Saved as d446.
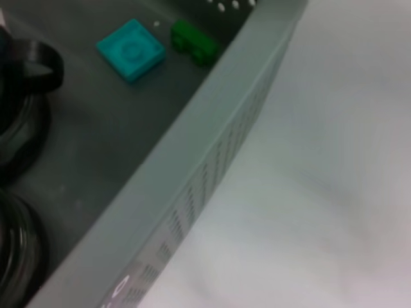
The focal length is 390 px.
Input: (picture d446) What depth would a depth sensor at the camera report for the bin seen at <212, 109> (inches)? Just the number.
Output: 3.4
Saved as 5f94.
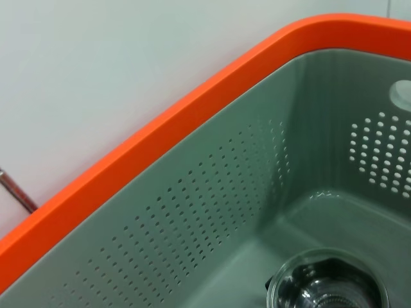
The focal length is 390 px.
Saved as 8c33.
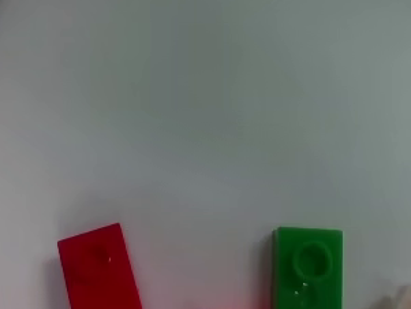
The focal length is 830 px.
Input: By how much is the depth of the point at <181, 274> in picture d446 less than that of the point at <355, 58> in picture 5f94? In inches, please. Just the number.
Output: 2.3
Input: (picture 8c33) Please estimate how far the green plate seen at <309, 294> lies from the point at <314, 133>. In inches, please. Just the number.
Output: 1.6
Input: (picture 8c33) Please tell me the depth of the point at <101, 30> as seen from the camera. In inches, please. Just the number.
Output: 8.4
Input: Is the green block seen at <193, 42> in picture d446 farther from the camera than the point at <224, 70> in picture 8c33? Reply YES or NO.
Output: YES.
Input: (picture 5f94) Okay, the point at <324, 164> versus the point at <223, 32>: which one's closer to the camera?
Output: point at <223, 32>
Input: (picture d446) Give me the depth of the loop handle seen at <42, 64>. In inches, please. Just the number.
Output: 6.6
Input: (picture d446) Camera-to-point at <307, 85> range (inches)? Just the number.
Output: 10.3
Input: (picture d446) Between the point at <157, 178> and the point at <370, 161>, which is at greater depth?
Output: point at <370, 161>
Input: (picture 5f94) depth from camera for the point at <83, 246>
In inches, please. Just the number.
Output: 9.7
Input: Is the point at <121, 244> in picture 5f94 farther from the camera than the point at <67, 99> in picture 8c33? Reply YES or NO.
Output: YES.
